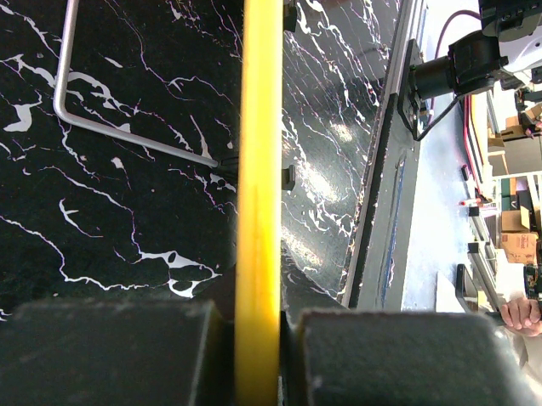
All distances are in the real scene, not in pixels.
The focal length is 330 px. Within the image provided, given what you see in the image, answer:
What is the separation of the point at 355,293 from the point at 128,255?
10.94 inches

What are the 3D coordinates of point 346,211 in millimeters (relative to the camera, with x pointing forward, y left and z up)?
(386, -88, -10)

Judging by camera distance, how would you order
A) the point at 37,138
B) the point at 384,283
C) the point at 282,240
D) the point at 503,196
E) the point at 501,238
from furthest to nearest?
the point at 503,196
the point at 501,238
the point at 384,283
the point at 282,240
the point at 37,138

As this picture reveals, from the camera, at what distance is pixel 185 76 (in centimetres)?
23.2

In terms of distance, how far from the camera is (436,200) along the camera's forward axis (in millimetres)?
666

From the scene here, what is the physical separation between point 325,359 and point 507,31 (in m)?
0.421

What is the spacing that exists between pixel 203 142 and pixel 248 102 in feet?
0.562

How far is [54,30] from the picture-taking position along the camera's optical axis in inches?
6.76

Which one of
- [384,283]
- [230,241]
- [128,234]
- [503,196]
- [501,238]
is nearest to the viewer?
[128,234]

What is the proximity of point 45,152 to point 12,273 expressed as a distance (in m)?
0.059

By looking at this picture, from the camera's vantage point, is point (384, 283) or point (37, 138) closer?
point (37, 138)

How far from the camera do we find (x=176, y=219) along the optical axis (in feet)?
0.706

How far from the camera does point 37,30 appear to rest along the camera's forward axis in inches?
6.52

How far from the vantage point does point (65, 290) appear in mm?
163

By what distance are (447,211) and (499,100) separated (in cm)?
107.7

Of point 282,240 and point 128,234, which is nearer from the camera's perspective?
point 128,234

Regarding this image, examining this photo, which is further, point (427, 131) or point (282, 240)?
point (427, 131)

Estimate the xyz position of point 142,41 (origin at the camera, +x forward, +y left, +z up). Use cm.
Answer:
(20.9, 8.1, 10.2)

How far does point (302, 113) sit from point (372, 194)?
0.168m

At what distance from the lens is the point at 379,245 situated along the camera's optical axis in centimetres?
44.0

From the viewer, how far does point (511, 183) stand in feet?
12.586

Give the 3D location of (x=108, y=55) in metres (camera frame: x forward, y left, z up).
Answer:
(0.192, 0.094, 0.086)

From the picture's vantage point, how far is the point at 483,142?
3.459 ft
